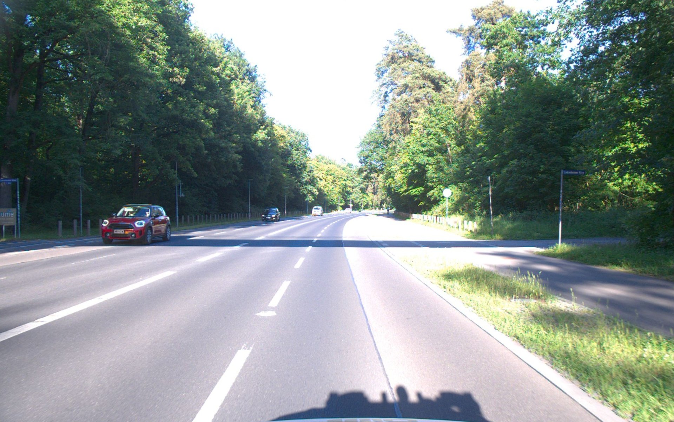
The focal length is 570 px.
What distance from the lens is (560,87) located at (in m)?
35.4

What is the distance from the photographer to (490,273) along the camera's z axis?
13756mm

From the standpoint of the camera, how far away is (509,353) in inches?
248

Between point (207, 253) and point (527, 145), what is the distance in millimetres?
24574

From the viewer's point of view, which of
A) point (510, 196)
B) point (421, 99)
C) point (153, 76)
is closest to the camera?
point (153, 76)

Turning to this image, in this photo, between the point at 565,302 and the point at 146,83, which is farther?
the point at 146,83

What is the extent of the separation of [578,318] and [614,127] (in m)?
14.1

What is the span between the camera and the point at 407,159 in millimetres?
63255

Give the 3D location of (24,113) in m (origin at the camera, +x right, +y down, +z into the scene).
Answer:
(-19.67, -5.52, 35.03)

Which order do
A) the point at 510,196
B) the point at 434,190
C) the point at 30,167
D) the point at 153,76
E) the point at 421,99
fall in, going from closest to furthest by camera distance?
1. the point at 153,76
2. the point at 30,167
3. the point at 510,196
4. the point at 434,190
5. the point at 421,99

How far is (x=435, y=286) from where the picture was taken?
11916mm

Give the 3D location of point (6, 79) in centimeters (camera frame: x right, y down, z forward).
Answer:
(-2096, -758, 3530)

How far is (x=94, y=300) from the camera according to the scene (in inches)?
370

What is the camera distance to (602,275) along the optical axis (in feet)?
43.6

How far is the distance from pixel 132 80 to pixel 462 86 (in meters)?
44.3

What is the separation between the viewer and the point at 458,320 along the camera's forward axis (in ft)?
27.2

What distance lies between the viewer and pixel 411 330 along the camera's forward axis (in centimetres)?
740

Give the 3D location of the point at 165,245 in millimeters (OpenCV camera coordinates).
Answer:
(-7065, 1425, 22608)

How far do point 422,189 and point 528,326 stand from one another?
56.2 metres

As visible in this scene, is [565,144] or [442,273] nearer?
[442,273]

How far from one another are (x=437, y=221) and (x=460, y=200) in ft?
8.34

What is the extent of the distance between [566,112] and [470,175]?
1950cm

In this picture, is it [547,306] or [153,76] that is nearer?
[547,306]
